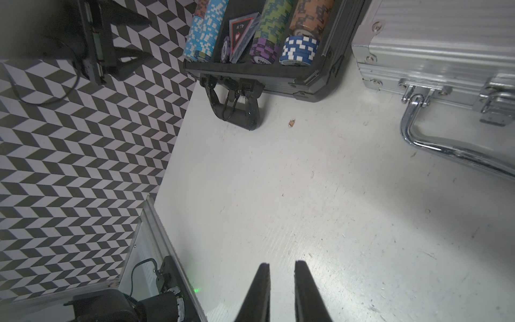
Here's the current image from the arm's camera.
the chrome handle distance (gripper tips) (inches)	6.5
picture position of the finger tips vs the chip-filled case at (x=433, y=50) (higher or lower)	lower
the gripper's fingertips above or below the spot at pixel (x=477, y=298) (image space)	above
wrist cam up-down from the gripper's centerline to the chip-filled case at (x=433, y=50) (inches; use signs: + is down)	-3.8
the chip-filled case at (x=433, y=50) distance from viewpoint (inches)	4.6
